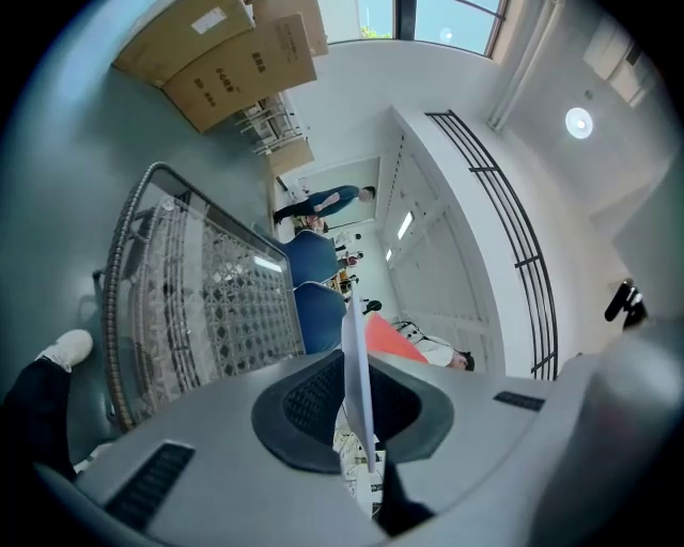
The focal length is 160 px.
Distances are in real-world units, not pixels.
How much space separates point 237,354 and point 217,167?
5.989 feet

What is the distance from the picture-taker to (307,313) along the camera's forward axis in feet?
2.85

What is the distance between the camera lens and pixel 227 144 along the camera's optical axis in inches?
51.30

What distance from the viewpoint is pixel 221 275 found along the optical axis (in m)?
0.32

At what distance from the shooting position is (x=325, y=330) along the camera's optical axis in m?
0.85

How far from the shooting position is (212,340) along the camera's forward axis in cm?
25.0

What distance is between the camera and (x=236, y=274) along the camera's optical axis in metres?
0.37

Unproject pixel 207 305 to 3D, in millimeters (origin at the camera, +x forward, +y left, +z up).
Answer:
(264, 273, -64)

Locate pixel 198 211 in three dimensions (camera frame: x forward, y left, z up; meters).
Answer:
(0.262, 0.312, 0.132)

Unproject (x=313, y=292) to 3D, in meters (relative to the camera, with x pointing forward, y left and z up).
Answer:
(0.912, 0.179, -0.111)

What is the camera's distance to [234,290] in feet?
1.16

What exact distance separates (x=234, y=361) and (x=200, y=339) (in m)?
0.10

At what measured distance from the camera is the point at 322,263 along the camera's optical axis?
1.14 m

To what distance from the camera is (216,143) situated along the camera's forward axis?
3.670 ft
